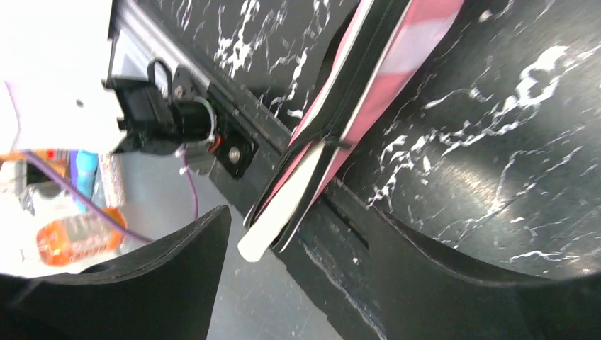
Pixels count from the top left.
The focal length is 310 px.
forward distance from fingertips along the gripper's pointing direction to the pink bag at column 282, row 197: 6.6 centimetres
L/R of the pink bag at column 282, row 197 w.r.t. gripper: Left
